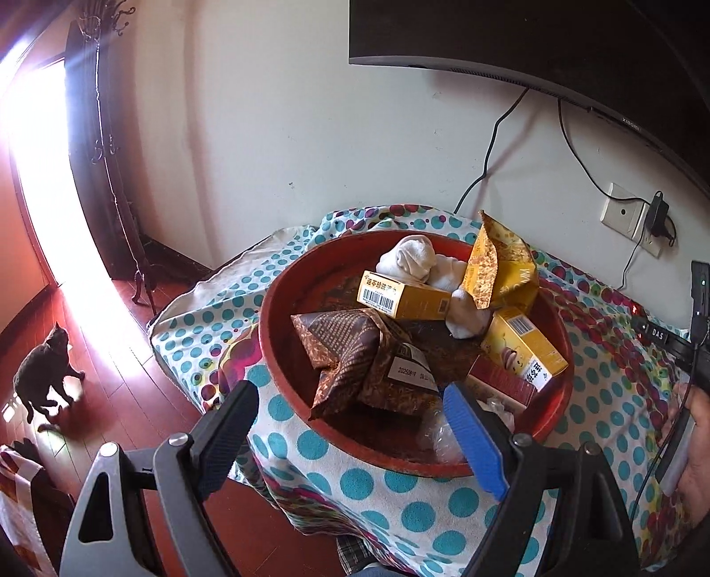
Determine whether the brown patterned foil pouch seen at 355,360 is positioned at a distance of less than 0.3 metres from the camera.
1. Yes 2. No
1
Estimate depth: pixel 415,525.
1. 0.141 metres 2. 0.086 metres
1
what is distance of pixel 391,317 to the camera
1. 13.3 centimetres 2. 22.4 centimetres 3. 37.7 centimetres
2
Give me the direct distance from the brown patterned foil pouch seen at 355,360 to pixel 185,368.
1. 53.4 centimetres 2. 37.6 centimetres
2
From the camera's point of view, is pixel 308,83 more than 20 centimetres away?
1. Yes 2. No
1
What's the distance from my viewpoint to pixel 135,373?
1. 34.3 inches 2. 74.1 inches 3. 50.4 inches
1
